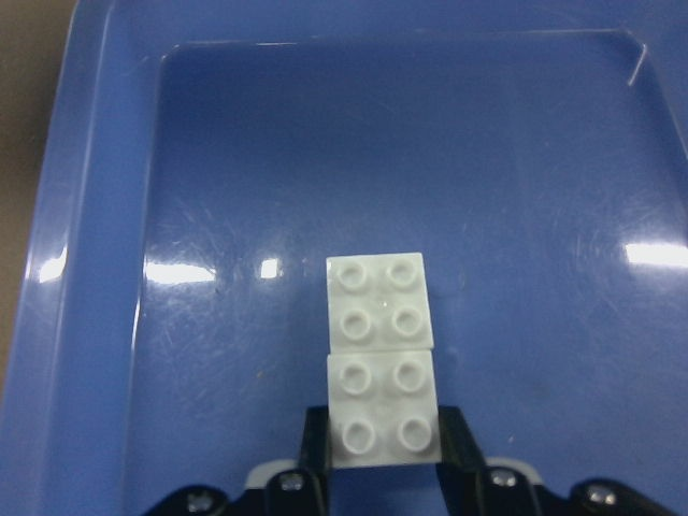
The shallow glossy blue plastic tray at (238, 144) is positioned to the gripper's left.
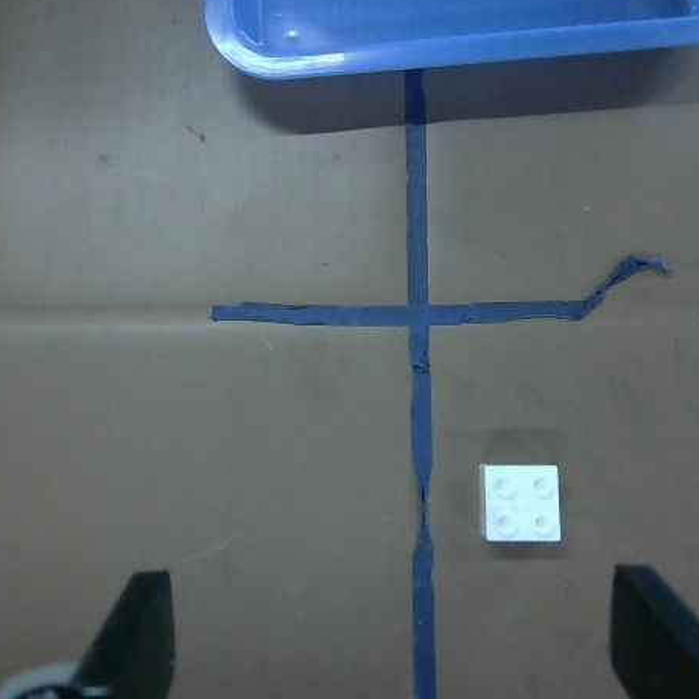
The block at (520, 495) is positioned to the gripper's right.
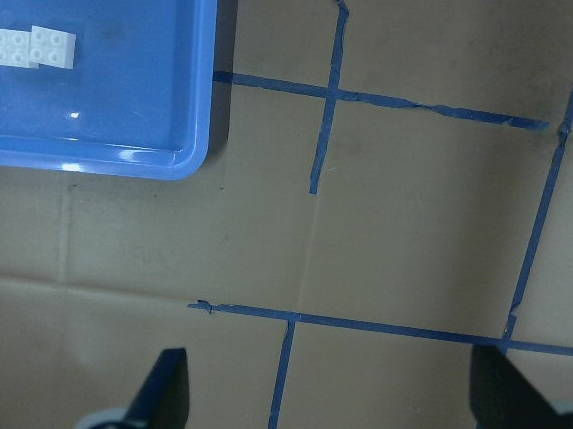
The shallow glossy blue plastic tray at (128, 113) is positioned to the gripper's left.
